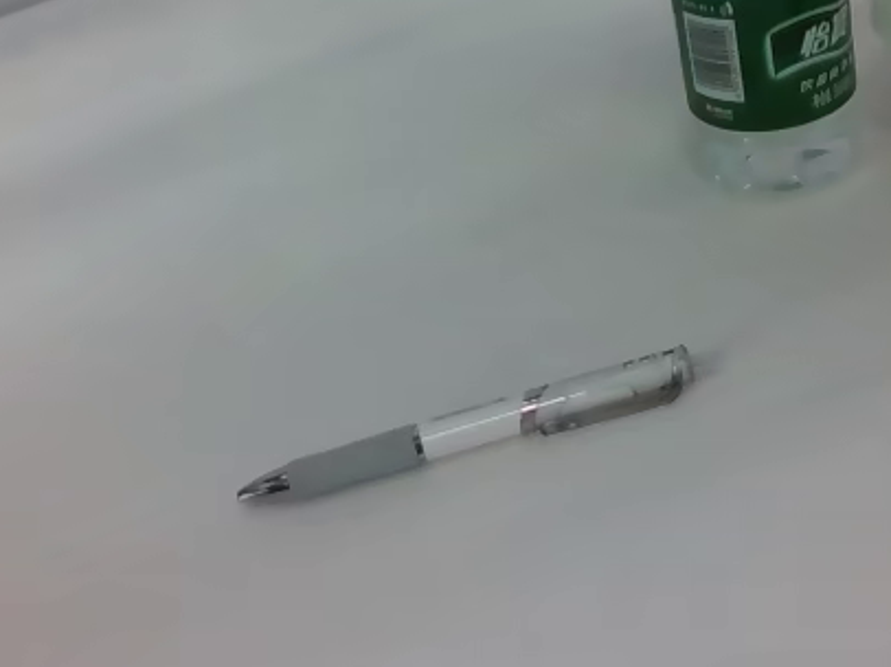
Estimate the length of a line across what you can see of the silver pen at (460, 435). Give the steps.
True span: about 13.9 cm
Opposite edges: (238, 499), (693, 369)
Span in the image = sqrt((693 - 238)^2 + (499 - 369)^2) = 473 px
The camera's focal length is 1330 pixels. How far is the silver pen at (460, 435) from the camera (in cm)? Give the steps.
Depth = focal length * true span / span in the image = 1330 * 13.9 / 473 = 39.1 cm
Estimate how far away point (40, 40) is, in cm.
75.6
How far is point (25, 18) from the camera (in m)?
0.79
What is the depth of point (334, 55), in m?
0.65
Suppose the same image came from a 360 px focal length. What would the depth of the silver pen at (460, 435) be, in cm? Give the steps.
Depth = focal length * true span / span in the image = 360 * 13.9 / 473 = 10.6 cm
